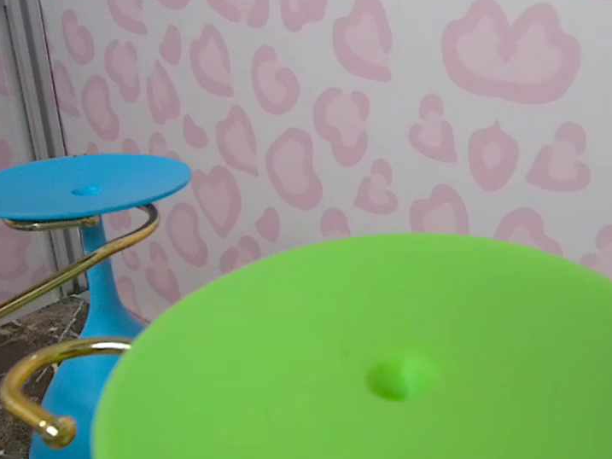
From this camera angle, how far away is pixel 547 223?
0.395m

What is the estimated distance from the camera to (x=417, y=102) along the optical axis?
44.2cm

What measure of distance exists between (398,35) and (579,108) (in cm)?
15.0

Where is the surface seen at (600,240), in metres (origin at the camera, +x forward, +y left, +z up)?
(0.372, -0.207, -0.007)

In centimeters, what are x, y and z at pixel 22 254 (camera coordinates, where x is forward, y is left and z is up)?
(84.2, 36.9, -3.3)

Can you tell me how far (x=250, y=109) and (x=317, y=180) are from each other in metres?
0.095

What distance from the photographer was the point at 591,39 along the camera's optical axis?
1.126ft

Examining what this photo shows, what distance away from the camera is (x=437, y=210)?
45.6 centimetres

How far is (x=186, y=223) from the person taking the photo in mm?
686

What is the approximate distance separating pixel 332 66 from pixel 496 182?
0.555ft

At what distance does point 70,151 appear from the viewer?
2.645 ft

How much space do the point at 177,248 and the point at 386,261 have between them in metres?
0.637

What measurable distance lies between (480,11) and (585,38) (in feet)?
0.254

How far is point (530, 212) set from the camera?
1.320ft

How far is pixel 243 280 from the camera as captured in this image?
0.095m

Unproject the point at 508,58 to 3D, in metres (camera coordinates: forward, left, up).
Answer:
(0.384, -0.143, 0.112)

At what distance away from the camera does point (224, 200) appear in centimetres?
63.1

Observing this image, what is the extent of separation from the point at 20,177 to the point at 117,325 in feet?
0.211
